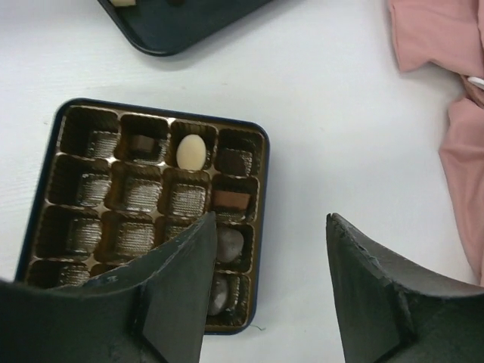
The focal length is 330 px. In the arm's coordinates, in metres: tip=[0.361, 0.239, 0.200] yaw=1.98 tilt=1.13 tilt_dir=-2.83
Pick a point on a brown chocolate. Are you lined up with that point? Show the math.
Brown chocolate: pixel (228, 200)
Where the gripper would land, going straight down: (236, 240)
Error right in the image: about -0.009 m
Error up in the image: about 0.038 m
Image right, in the arm's axes = (cos(yaw), sin(yaw)) = (cos(1.98), sin(1.98)) = (-0.398, 0.917)
Image up, in the arm's axes = (-sin(yaw), cos(yaw)) = (-0.917, -0.398)
Move = error right * image right + error up * image up = -0.009 * (-0.398, 0.917) + 0.038 * (-0.917, -0.398) = (-0.031, -0.023) m
New position = tip + move = (0.361, 0.239) + (-0.031, -0.023) = (0.330, 0.216) m
Length of the move = sqrt((-0.031)^2 + (-0.023)^2) = 0.039 m
Lined up (within 0.02 m)? 0.039 >= 0.02, so no
